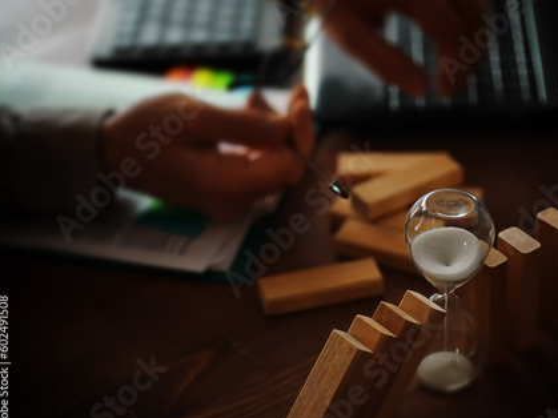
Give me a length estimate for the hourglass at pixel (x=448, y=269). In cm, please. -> 9
